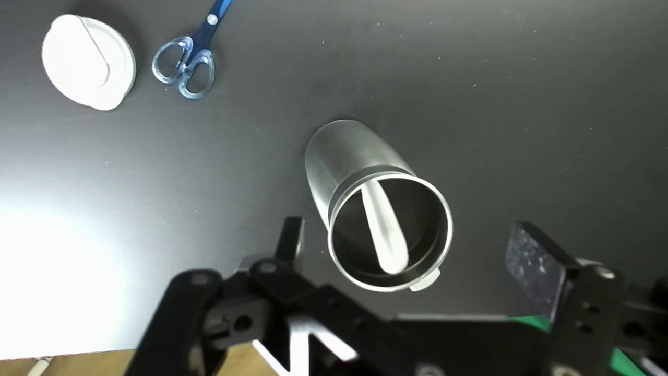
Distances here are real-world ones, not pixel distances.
A straight line from the point at 485,199 to the point at 238,25 would be 37.3 cm long.
Of the point at 265,183 and the point at 637,214, the camera is closer to the point at 265,183.
In camera coordinates, the point at 503,335 has a depth of 9.1 cm.
Straight-line distance, the point at 503,335 to the point at 643,72: 55.7 cm.
The point at 643,72 sits deeper in the scene than the point at 238,25, by 7.1 cm.
Seen from the camera, the point at 485,199 lies at a depth of 51.4 cm.
